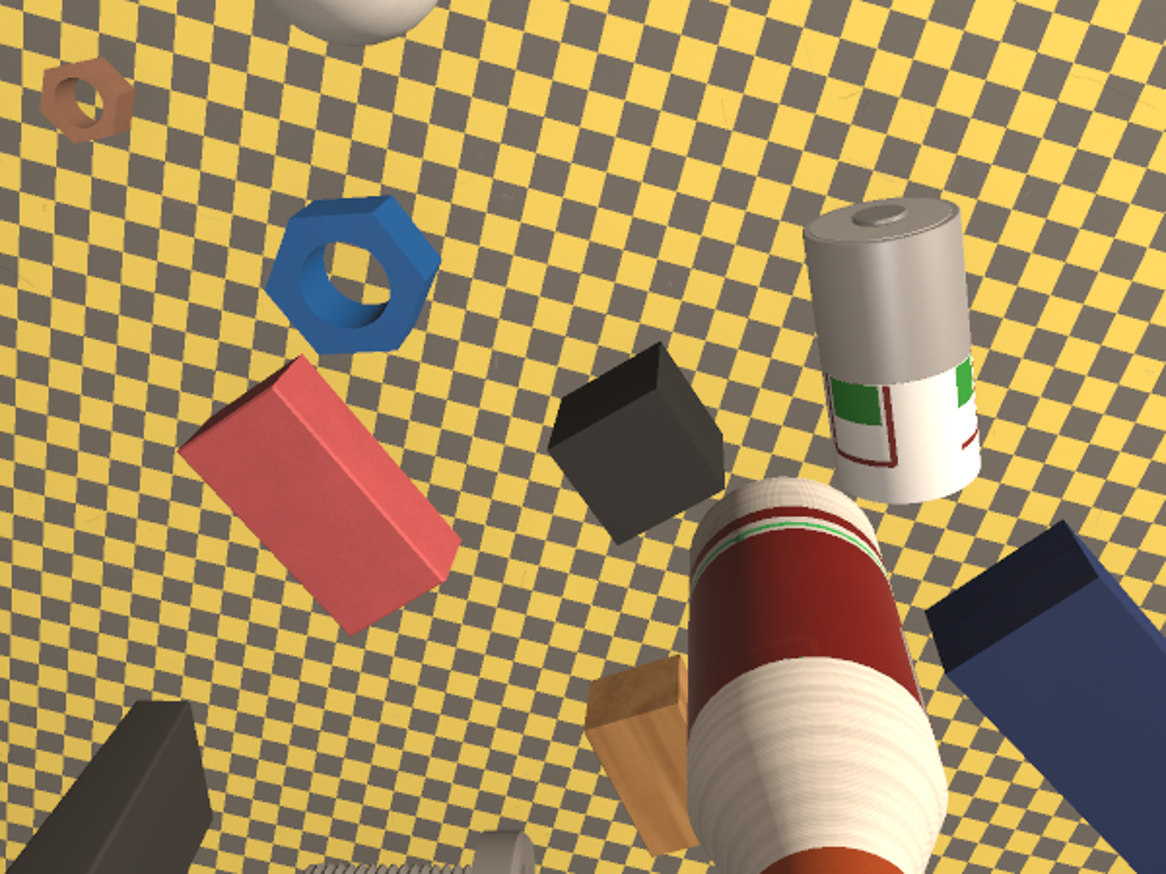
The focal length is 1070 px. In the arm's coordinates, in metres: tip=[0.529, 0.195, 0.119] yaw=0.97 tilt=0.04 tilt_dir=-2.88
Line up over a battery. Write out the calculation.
Battery: at (894, 346)
Going straight down, the gripper lands at: (712, 271)
Gap right in the image ≈ 0.037 m
Gap up in the image ≈ -0.005 m
Image right, in the arm's axes = (cos(yaw), sin(yaw)) = (cos(0.97), sin(0.97)) = (0.565, 0.825)
Image up, in the arm's axes = (-sin(yaw), cos(yaw)) = (-0.825, 0.565)
Move = gap right × image right + gap up × image up = 0.037 × (0.565, 0.825) + (-0.005) × (-0.825, 0.565) = (0.025, 0.028) m
Goal = tip + move = (0.529, 0.195) + (0.025, 0.028) = (0.554, 0.223) m
Length of the move = √(0.025² + 0.028²) = 0.038 m
Lined up before the move (within 0.02 m)? 0.038 ≥ 0.02, so no
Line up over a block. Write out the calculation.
Block: at (638, 445)
Going straight down, the gripper lands at: (712, 271)
Gap right in the image ≈ -0.016 m
Gap up in the image ≈ -0.032 m
Image right, in the arm's axes = (cos(yaw), sin(yaw)) = (cos(0.97), sin(0.97)) = (0.565, 0.825)
Image up, in the arm's axes = (-sin(yaw), cos(yaw)) = (-0.825, 0.565)
Move = gap right × image right + gap up × image up = -0.016 × (0.565, 0.825) + (-0.032) × (-0.825, 0.565) = (0.017, -0.031) m
Goal = tip + move = (0.529, 0.195) + (0.017, -0.031) = (0.546, 0.164) m
Length of the move = √(0.017² + (-0.031)²) = 0.035 m
Lined up before the move (within 0.02 m)? 0.035 ≥ 0.02, so no
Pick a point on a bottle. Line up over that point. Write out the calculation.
Bottle: at (803, 694)
Going straight down, the gripper lands at: (712, 271)
Gap right in the image ≈ 0.019 m
Gap up in the image ≈ -0.054 m
Image right, in the arm's axes = (cos(yaw), sin(yaw)) = (cos(0.97), sin(0.97)) = (0.565, 0.825)
Image up, in the arm's axes = (-sin(yaw), cos(yaw)) = (-0.825, 0.565)
Move = gap right × image right + gap up × image up = 0.019 × (0.565, 0.825) + (-0.054) × (-0.825, 0.565) = (0.055, -0.015) m
Goal = tip + move = (0.529, 0.195) + (0.055, -0.015) = (0.584, 0.180) m
Length of the move = √(0.055² + (-0.015)²) = 0.057 m
Lined up before the move (within 0.02 m)? 0.057 ≥ 0.02, so no
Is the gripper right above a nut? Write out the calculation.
Nut: at (325, 302)
Going straight down, the gripper lands at: (712, 271)
Gap right in the image ≈ -0.090 m
Gap up in the image ≈ -0.008 m
Image right, in the arm's axes = (cos(yaw), sin(yaw)) = (cos(0.97), sin(0.97)) = (0.565, 0.825)
Image up, in the arm's axes = (-sin(yaw), cos(yaw)) = (-0.825, 0.565)
Move = gap right × image right + gap up × image up = -0.090 × (0.565, 0.825) + (-0.008) × (-0.825, 0.565) = (-0.044, -0.079) m
Goal = tip + move = (0.529, 0.195) + (-0.044, -0.079) = (0.485, 0.116) m
Length of the move = √((-0.044)² + (-0.079)²) = 0.090 m
Lined up (within 0.02 m)? 0.090 ≥ 0.02, so no
